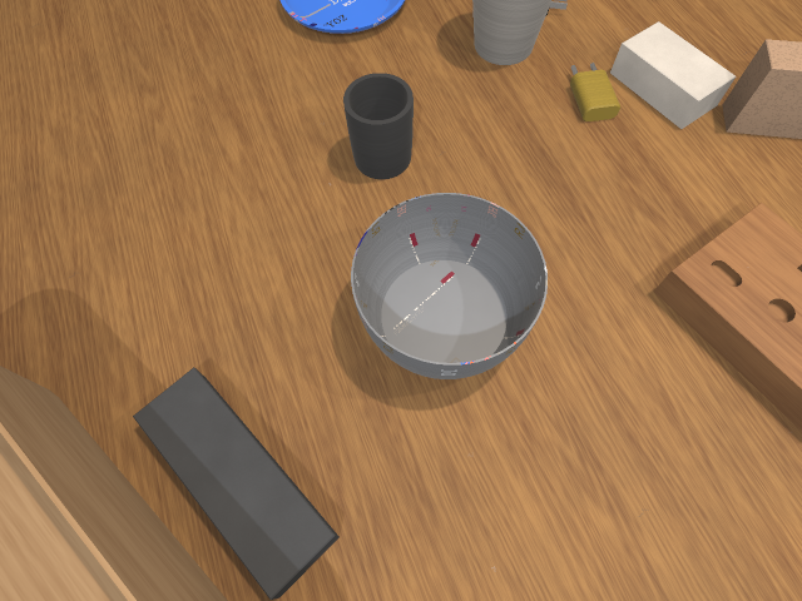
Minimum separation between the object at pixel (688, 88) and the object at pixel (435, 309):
22.8 centimeters
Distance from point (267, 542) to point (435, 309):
20.2 centimeters
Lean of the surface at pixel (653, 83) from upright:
0°
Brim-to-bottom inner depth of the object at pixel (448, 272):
6.8 centimeters
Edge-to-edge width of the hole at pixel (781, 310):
1.9 centimeters
